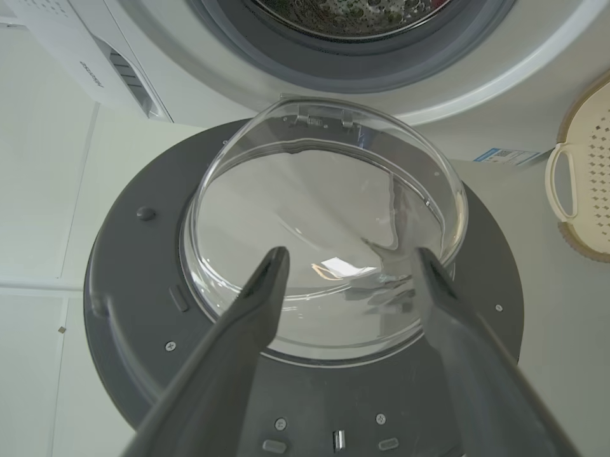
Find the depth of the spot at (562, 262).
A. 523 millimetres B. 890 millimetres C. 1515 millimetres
A. 523 millimetres
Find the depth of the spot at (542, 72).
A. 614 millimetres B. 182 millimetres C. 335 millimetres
C. 335 millimetres
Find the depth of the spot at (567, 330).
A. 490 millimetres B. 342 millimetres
A. 490 millimetres
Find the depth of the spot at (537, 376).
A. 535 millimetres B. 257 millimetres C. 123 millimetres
A. 535 millimetres
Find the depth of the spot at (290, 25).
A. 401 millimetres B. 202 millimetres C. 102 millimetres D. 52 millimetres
A. 401 millimetres
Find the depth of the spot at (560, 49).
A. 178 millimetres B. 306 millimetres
B. 306 millimetres
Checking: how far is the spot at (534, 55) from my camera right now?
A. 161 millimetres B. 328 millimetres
B. 328 millimetres
